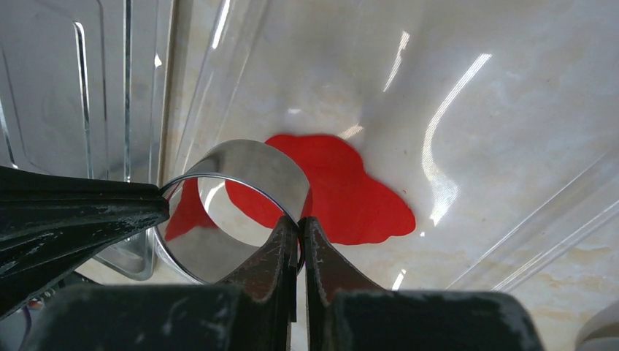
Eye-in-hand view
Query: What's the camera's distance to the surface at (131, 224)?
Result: approximately 12.5 centimeters
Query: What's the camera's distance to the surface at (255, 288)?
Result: approximately 7.0 centimeters
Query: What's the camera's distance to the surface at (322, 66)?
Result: approximately 19.5 centimeters
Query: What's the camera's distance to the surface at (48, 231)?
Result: approximately 10.7 centimeters
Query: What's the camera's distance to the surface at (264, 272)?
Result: approximately 8.2 centimeters
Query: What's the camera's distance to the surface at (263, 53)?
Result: approximately 20.3 centimeters
